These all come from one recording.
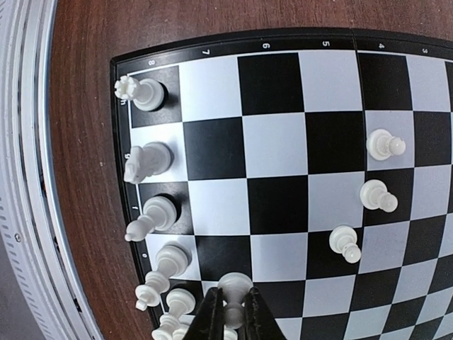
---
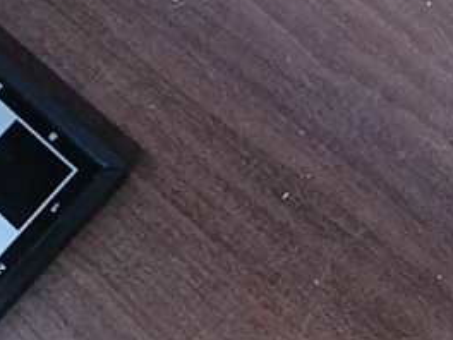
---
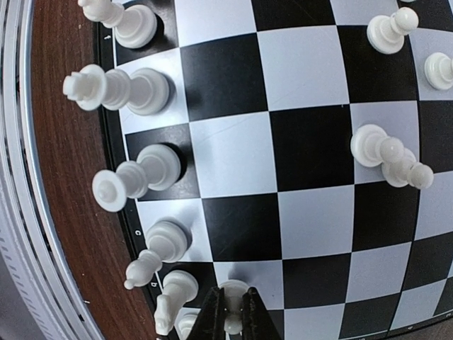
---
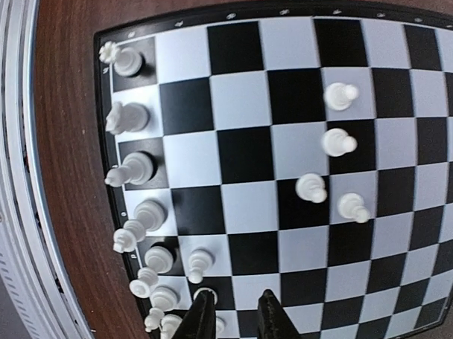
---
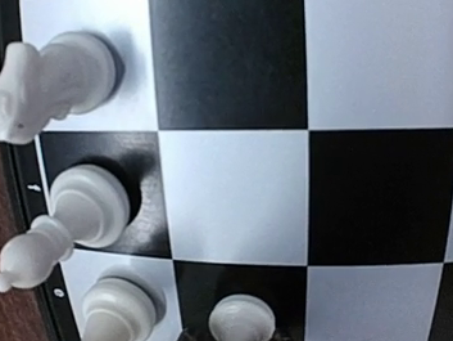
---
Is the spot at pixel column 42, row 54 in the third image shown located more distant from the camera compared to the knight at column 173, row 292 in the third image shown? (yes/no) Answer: yes
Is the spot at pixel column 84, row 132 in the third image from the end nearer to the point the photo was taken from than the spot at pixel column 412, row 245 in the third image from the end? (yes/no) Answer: no
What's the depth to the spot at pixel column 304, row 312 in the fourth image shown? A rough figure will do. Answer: 16 cm
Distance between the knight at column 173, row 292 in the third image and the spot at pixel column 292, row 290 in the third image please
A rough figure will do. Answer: 6 cm
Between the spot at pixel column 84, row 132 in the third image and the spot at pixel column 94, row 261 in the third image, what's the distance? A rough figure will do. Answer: 9 cm
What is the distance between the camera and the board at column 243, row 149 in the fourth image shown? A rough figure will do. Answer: 14 cm
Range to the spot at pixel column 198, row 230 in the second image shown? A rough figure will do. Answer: 23 cm
